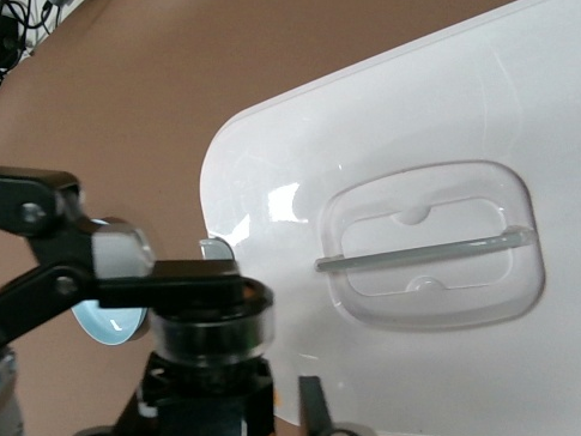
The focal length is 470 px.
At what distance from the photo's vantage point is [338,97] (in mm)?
298

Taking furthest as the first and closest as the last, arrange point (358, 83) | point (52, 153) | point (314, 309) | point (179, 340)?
point (52, 153) → point (314, 309) → point (358, 83) → point (179, 340)

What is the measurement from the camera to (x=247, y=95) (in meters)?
0.520

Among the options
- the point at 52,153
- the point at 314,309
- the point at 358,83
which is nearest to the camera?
the point at 358,83

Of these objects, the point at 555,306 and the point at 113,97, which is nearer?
the point at 555,306

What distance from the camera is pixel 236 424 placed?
0.121 metres

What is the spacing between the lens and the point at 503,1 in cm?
38.8

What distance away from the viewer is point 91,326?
694mm

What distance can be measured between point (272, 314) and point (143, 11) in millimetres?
574

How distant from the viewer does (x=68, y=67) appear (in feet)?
2.236

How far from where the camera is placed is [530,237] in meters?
0.252

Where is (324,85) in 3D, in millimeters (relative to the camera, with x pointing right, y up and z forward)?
(21, 85, 302)

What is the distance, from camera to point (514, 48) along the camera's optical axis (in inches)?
9.67

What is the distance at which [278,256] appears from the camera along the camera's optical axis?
332mm

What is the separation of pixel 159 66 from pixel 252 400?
54.4cm

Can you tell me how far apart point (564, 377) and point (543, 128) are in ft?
0.429

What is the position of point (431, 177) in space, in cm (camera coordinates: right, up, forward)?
(8.2, 2.3, 27.5)

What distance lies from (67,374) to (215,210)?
583 mm

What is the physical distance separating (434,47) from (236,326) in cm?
21.2

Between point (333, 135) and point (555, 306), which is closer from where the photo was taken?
point (555, 306)

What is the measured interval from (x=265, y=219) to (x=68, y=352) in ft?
1.942

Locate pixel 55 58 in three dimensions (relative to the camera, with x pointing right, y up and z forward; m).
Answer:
(-0.362, 0.247, 0.695)

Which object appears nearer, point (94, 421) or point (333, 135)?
point (333, 135)
